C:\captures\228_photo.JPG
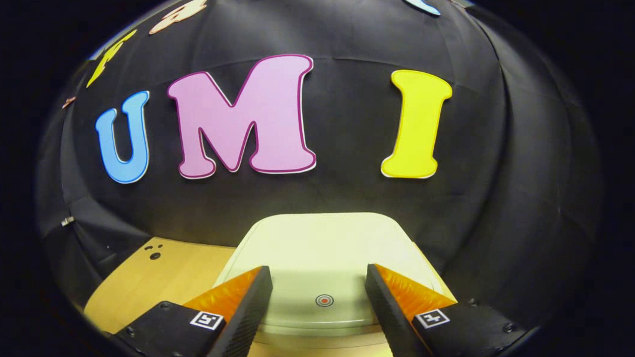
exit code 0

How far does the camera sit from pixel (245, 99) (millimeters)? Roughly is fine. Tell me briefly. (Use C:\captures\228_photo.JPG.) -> That's 361 mm.
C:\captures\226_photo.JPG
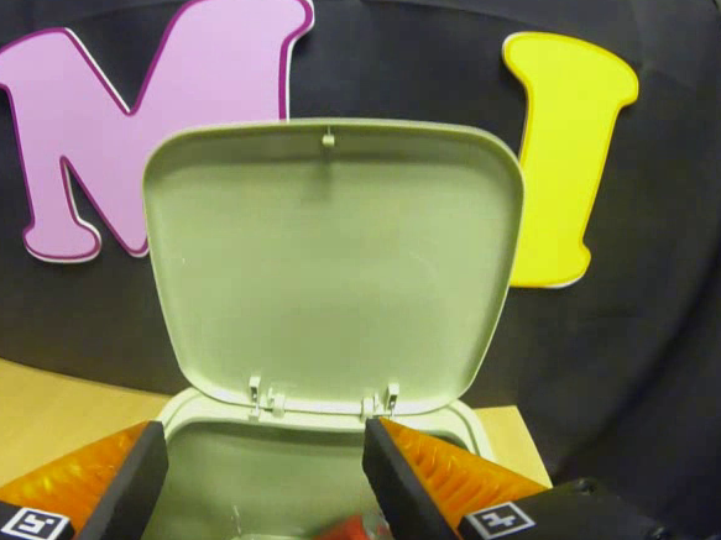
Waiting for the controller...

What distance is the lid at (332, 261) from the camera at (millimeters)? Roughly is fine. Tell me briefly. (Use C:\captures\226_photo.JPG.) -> Around 209 mm.
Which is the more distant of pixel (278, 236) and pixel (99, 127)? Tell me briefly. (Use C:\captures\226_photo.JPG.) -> I think pixel (99, 127).
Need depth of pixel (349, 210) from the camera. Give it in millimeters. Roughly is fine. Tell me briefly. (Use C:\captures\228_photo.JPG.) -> That's 488 mm.
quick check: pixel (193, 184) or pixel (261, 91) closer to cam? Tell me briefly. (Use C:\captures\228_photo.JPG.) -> Pretty sure it's pixel (261, 91).
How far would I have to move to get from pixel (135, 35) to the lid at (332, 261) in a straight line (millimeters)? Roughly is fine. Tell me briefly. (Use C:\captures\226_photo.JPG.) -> About 304 mm.
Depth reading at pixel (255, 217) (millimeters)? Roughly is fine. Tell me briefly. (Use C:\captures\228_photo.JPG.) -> 511 mm or so.
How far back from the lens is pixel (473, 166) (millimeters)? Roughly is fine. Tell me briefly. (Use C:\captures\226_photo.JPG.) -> 177 mm.
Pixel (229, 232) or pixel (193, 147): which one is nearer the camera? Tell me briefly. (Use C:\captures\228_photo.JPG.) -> Pixel (193, 147) is nearer the lens.
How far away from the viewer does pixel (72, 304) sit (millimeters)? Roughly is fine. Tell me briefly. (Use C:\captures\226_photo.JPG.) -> Somewhere near 441 mm.
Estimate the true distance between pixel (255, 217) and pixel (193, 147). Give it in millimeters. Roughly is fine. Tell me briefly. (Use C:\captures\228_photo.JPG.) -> Close to 278 mm.
